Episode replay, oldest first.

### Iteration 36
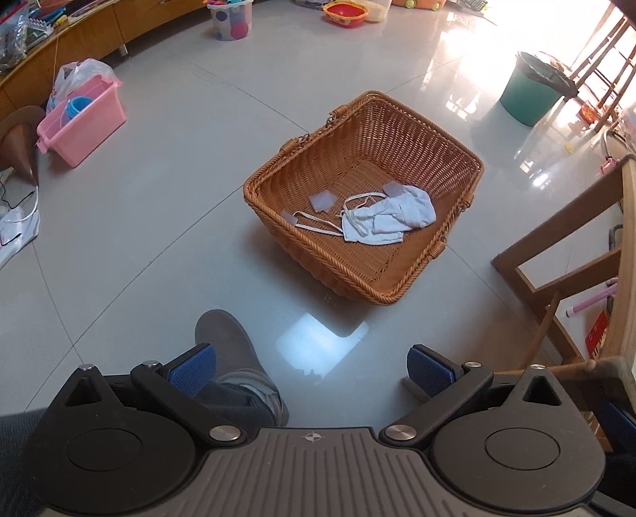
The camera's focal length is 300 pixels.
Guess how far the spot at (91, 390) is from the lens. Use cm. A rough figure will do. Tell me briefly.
7 cm.

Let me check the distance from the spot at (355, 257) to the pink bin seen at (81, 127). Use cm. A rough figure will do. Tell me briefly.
About 87 cm.

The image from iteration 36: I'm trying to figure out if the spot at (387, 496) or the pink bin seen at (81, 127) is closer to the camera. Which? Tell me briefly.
The spot at (387, 496), it seems.


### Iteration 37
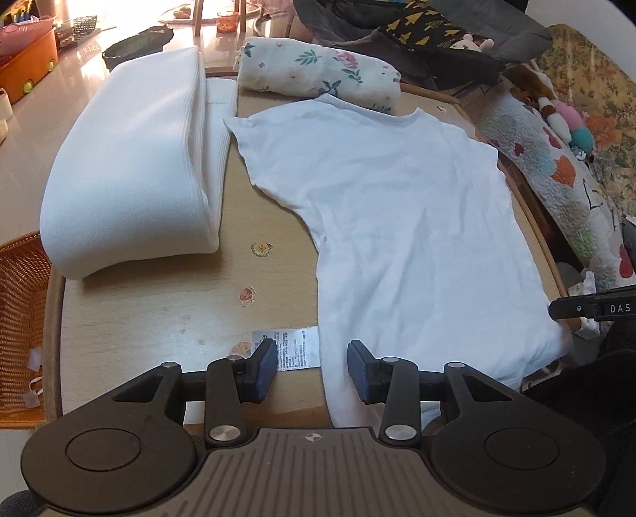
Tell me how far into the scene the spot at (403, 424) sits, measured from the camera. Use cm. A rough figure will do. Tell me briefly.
6 cm from the camera.

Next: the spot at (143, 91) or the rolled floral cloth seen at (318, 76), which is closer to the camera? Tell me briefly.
The spot at (143, 91) is in front.

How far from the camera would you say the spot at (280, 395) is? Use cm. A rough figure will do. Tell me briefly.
Approximately 16 cm.

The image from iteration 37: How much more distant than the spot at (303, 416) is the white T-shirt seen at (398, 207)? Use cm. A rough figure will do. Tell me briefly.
Just about 9 cm.

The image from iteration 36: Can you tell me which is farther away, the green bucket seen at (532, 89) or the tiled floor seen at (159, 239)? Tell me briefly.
My answer is the green bucket.


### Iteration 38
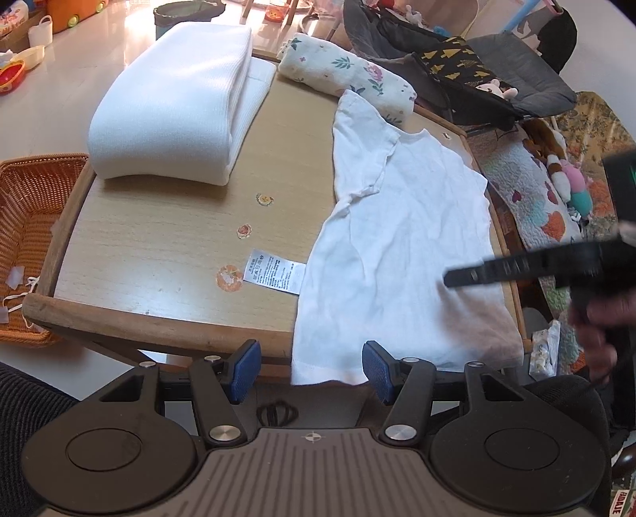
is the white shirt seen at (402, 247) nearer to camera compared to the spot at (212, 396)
No.

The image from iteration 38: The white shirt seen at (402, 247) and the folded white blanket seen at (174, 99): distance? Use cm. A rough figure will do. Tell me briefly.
The distance is about 23 cm.

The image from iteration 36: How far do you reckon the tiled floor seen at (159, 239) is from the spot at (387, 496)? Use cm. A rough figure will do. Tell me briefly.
Close to 70 cm.

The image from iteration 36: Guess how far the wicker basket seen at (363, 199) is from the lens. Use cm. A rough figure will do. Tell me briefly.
Estimated at 68 cm.

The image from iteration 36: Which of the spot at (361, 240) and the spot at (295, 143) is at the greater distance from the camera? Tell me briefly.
I'd go with the spot at (361, 240).

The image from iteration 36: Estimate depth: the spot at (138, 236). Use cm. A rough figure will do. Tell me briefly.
The depth is 62 cm.

